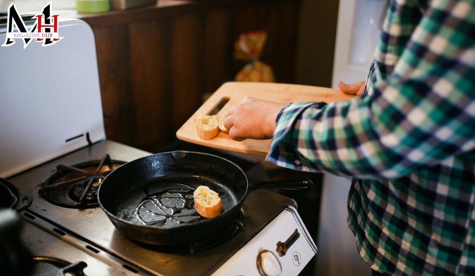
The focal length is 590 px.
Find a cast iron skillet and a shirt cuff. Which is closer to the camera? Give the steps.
Cast iron skillet: pixel (181, 172), depth ≈ 113.2 cm
Shirt cuff: pixel (289, 137), depth ≈ 90.0 cm
Compare the depths: 90.0 < 113.2
Closer: shirt cuff
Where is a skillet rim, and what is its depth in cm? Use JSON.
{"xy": [180, 224], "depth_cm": 95.9}
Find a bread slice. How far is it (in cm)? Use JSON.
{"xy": [207, 202], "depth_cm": 100.0}
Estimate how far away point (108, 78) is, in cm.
145.0
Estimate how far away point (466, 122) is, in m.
0.764
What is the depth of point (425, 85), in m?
0.764
